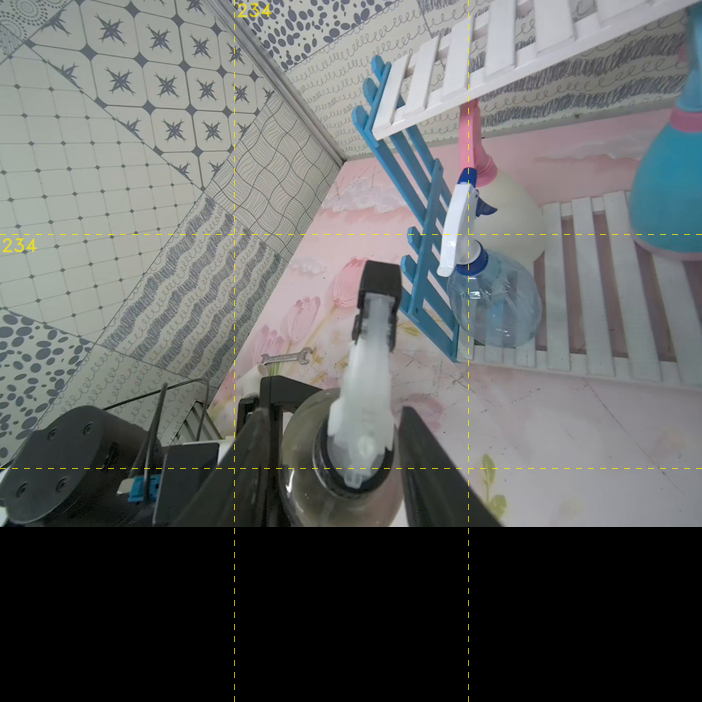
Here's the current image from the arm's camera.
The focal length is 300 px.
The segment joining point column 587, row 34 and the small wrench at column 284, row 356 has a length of 0.59 m.
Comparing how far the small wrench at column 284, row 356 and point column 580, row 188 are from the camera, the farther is the small wrench at column 284, row 356.
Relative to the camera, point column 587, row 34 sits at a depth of 0.18 m.
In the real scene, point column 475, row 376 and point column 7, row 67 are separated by 0.81 m, point to point.
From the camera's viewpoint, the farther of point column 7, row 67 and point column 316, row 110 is point column 316, row 110.
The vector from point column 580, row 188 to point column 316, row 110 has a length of 0.61 m.
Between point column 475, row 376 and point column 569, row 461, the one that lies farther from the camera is point column 475, row 376.
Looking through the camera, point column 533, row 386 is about 0.35 m away.
